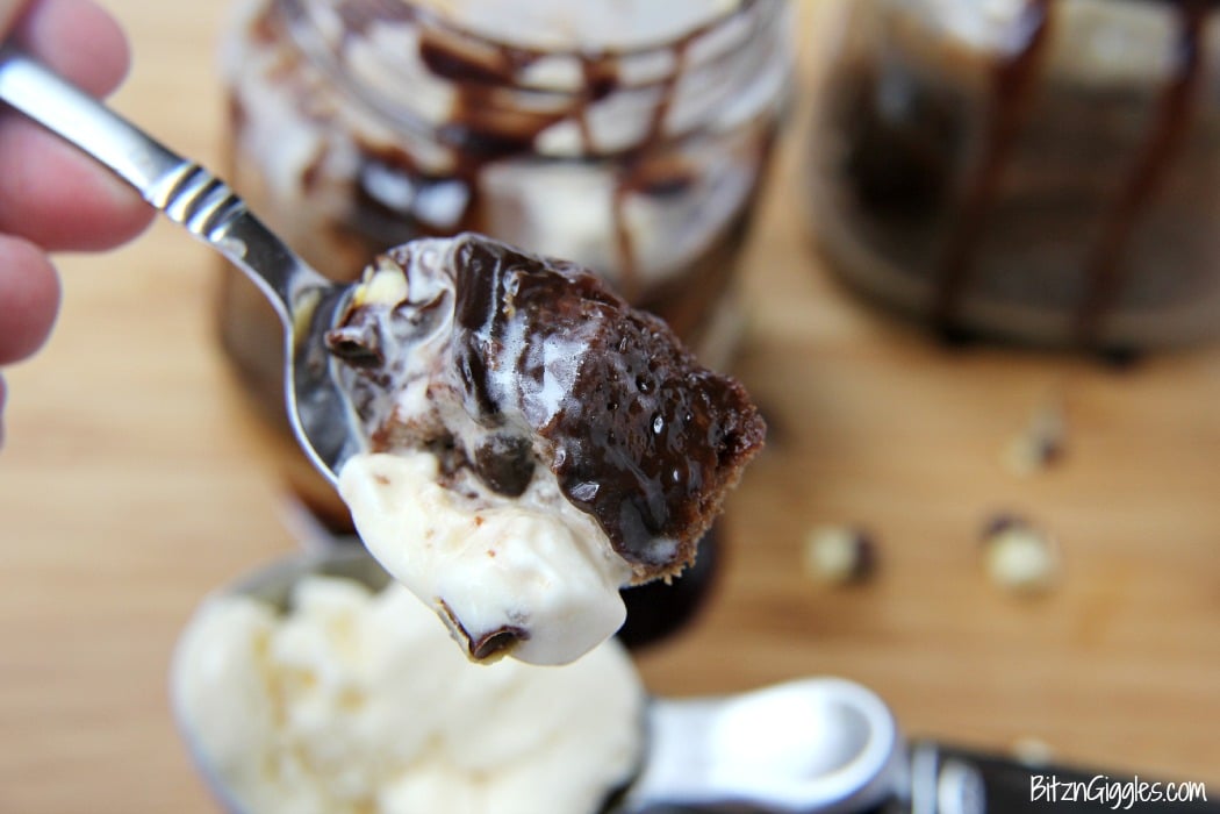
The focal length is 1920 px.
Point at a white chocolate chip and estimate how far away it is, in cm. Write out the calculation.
Location: (837, 554)
Endpoints: (803, 550), (873, 558)
Span in pixels = sqrt((873 - 803)**2 + (558 - 550)**2) = 70 px
Actual span ~ 1.0 cm
Distance = focal length * actual span / span in pixels = 1920 * 1.0 / 70 = 27.4 cm
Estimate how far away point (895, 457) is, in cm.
29.0
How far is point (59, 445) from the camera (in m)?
0.272
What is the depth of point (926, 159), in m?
0.287
